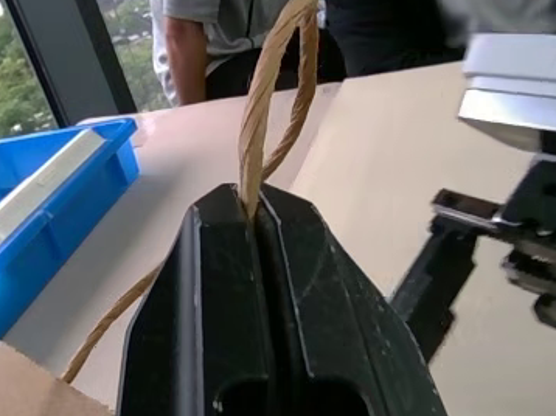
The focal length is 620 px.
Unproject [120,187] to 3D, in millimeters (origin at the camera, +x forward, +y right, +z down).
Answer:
(575, -151, -19)

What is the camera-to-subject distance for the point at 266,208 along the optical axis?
8.5 cm

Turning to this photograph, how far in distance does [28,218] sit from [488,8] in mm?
731

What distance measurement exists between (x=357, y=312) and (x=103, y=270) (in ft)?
1.413

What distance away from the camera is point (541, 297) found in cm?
20.1

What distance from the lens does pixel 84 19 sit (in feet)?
3.926

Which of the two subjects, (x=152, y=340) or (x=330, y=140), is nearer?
(x=152, y=340)

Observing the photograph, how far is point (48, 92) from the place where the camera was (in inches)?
50.95

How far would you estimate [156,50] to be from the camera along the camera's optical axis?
4.471 feet

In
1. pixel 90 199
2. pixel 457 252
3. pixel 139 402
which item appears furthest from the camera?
pixel 90 199

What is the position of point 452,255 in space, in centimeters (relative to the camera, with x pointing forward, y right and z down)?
(20.4, 5.4, 1.5)

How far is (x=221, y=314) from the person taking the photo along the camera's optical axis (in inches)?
2.56

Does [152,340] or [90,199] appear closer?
[152,340]

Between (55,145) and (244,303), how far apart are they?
0.604 meters

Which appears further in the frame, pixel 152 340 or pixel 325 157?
pixel 325 157

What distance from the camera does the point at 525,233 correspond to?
0.174 m

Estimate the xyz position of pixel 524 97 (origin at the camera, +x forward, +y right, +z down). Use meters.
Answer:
(0.159, 0.060, -0.028)

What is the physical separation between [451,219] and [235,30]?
121.6cm

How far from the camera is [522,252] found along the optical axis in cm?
18.8

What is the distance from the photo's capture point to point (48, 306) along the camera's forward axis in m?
0.447

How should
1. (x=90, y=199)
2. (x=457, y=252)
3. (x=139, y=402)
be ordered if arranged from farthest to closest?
(x=90, y=199), (x=457, y=252), (x=139, y=402)

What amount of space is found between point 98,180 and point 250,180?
479 millimetres

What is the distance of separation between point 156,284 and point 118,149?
1.707ft
